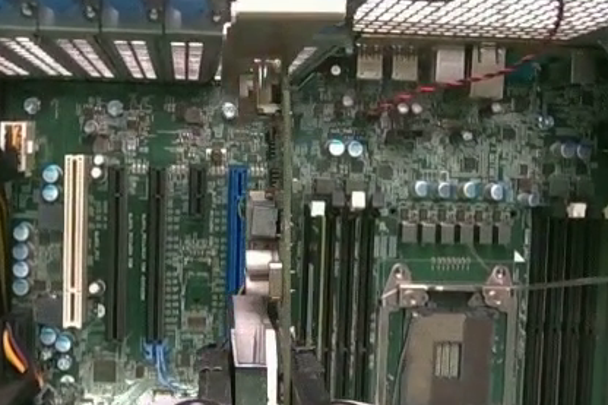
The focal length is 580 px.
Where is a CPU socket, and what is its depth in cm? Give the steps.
Pixel: (442, 354)
Endpoints: (379, 346), (520, 348)
Apparent size = √((520 - 379)² + (348 - 346)²) = 141 px
Real size ≈ 7.8 cm
Depth = focal length · real size / apparent size = 580 · 7.8 / 141 = 32.1 cm
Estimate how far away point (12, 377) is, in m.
0.243
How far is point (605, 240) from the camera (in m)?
0.307
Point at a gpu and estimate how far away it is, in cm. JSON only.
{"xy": [252, 398], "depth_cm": 13.1}
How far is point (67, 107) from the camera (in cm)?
29.1
